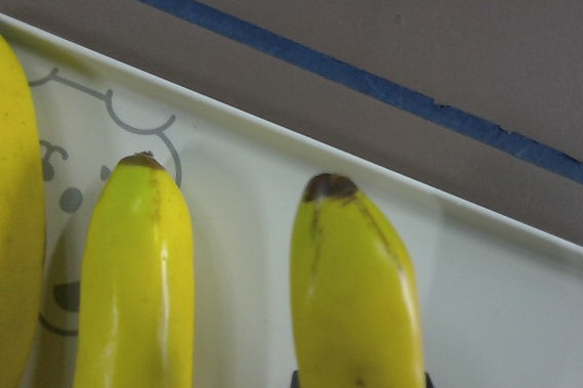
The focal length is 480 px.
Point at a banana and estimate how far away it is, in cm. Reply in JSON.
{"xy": [135, 342], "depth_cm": 15.8}
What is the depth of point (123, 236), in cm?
16.6
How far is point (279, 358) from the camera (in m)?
0.192
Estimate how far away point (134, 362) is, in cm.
15.7
